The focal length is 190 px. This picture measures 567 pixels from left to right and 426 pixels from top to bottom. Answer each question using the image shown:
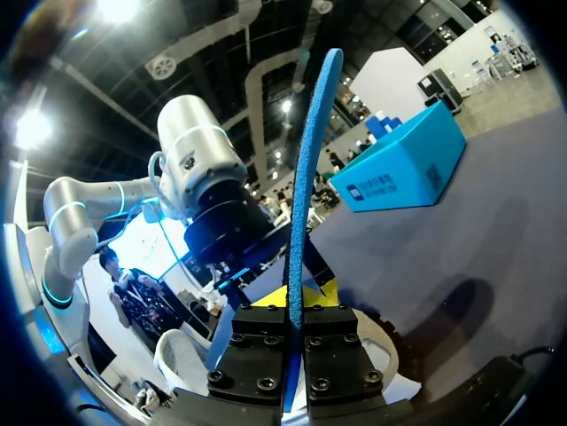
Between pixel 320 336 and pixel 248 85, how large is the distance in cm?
641.3

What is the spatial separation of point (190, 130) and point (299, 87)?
7.369 metres

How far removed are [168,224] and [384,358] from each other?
1.966 m

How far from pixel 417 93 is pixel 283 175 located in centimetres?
570.3

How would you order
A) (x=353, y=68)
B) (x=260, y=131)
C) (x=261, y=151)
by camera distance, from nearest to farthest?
(x=353, y=68) → (x=260, y=131) → (x=261, y=151)

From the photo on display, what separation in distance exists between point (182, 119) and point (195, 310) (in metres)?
3.587

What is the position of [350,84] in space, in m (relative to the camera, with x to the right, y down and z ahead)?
(1.945, -4.764, 5.215)

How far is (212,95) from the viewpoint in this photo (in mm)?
4324

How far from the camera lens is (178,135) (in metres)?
0.196

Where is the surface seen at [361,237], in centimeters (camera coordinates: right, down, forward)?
(15.8, 4.6, 42.6)

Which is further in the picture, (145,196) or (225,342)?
(145,196)

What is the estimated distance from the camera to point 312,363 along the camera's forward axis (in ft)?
0.177

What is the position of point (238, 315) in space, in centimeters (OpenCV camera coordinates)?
(-2.7, 4.7, 7.8)

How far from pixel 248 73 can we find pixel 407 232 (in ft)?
20.602

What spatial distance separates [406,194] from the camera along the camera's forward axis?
345mm

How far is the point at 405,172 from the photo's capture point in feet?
1.008

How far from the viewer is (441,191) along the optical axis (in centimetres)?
28.9

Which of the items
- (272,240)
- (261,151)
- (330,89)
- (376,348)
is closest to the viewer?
(330,89)

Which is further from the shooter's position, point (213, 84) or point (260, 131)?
point (260, 131)

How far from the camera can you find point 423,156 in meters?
0.280

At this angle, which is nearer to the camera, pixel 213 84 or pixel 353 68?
pixel 213 84

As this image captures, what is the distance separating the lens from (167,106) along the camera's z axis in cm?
20.8

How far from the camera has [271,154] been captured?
281.57 inches
